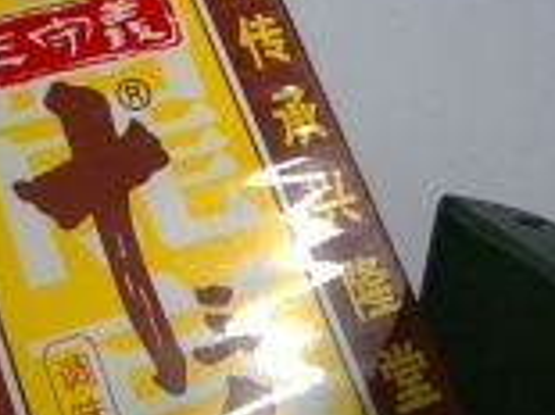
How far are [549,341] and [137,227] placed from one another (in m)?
0.042

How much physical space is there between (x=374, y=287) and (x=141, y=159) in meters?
0.030

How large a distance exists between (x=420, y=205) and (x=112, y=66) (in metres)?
0.058

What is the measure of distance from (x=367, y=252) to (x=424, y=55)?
0.057m

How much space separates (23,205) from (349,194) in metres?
0.038

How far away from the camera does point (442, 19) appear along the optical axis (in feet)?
0.478

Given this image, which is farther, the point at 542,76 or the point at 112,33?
the point at 542,76

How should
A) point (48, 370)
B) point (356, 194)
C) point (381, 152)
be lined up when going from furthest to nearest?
point (381, 152) > point (356, 194) > point (48, 370)

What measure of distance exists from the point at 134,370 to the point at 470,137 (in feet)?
0.258

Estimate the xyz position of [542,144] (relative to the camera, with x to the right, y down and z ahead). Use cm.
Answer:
(4.2, -1.0, 14.2)

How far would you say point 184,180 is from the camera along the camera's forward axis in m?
0.090

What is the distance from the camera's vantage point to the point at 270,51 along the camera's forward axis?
0.100m

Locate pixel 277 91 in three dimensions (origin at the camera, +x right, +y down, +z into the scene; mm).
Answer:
(-1, -14, 98)

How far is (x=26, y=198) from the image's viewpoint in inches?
3.25

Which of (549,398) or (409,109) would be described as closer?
(549,398)

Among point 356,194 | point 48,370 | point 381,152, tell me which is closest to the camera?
point 48,370

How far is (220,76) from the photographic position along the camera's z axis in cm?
9.7

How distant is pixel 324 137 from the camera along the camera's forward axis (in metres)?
0.098

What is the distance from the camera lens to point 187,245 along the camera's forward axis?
8.7 cm

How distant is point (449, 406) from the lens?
90mm

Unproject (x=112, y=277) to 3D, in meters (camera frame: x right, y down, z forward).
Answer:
(-0.018, 0.007, 0.083)

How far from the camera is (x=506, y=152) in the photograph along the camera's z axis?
14.0 cm

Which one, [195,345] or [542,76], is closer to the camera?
[195,345]
